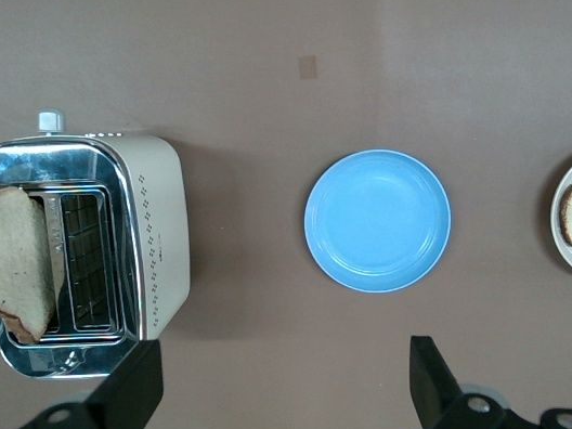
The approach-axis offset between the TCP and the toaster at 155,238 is 11 inches.
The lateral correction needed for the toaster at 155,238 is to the left.
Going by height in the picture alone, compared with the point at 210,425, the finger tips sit higher.
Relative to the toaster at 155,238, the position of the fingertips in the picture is lower.
